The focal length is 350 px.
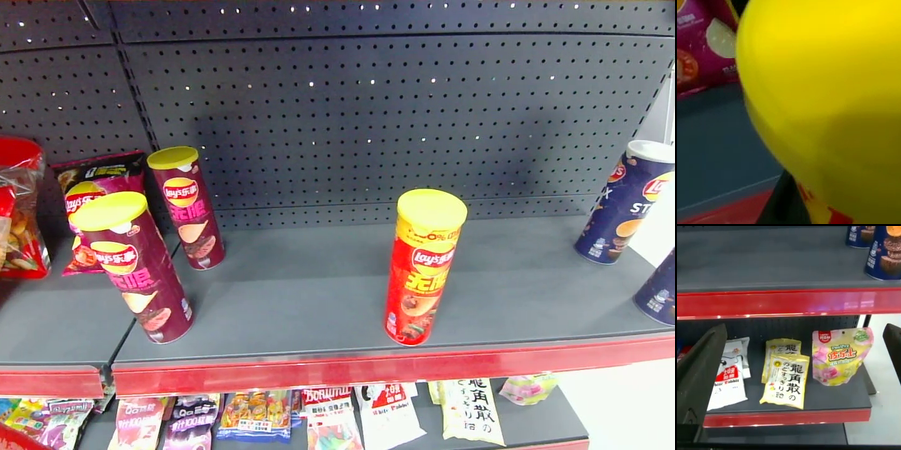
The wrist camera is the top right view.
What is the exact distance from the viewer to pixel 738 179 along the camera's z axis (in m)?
0.370

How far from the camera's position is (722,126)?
17.19 inches

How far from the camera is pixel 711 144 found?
418 millimetres

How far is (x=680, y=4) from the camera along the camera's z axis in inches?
17.26

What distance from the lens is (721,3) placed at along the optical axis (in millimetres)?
472

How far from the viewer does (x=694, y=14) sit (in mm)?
440

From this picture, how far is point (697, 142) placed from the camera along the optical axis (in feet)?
1.403

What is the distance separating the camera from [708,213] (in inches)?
13.91

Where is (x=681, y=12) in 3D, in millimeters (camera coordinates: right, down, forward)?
(-113, -110, 438)

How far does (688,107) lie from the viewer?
483 millimetres
